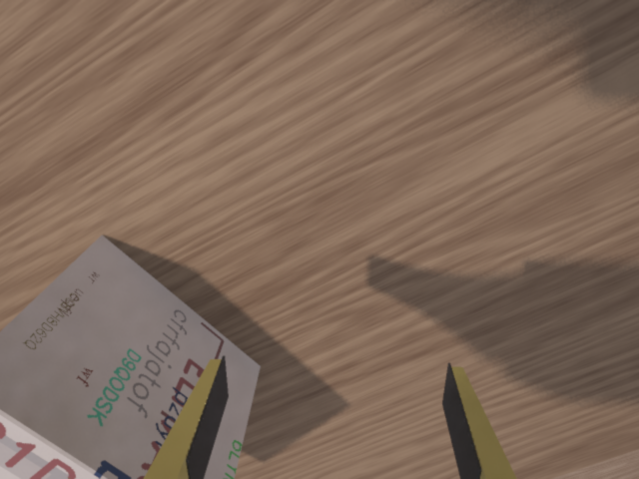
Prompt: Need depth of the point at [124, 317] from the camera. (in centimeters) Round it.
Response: About 21 centimeters.

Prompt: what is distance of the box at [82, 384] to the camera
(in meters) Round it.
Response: About 0.17 meters.

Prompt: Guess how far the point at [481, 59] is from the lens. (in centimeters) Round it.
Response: About 19 centimeters.

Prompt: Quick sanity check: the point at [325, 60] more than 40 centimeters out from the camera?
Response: No.

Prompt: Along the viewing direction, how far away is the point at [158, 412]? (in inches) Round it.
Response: About 7 inches.

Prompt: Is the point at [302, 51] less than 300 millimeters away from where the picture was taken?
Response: Yes.

